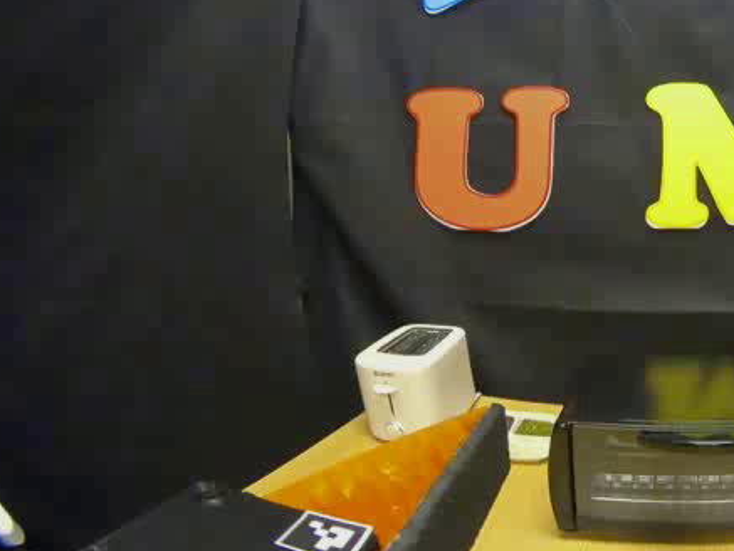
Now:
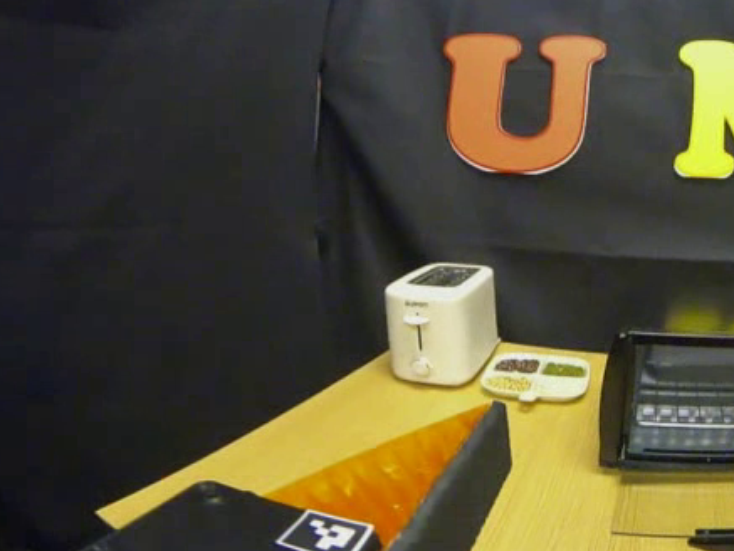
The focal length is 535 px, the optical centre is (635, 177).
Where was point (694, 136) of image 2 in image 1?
[665, 186]
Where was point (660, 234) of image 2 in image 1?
[638, 286]
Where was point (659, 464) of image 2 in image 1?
[618, 530]
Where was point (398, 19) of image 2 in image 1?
[362, 75]
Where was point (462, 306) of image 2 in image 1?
[430, 374]
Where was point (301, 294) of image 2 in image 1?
[289, 353]
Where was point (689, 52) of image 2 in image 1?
[656, 97]
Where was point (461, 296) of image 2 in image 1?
[427, 364]
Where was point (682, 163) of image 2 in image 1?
[654, 215]
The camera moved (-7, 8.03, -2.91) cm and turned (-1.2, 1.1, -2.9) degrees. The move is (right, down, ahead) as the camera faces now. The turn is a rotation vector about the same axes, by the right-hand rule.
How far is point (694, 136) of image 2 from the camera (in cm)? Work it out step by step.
Same point in image 1: (665, 186)
Lens distortion: small
With the camera's turn undone = (665, 186) rotated by (1.2, -1.1, 2.9) degrees = (654, 176)
Parallax in x = 654 − 694 = -40 px
Pixels from centre = 654 − 635 = 19 px
Depth = (focal length × move right − pixels from centre × move ahead) / parallax = (535 × (-7) − 19 × (-2.91)) / (-40) = (-3745 − (-55.29)) / (-40) = -3689.71 / (-40) = 92.2 cm
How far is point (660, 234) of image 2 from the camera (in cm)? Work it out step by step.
Same point in image 1: (638, 286)
Lens distortion: too large to triangulate
Estimated depth ≈ 91.1 cm
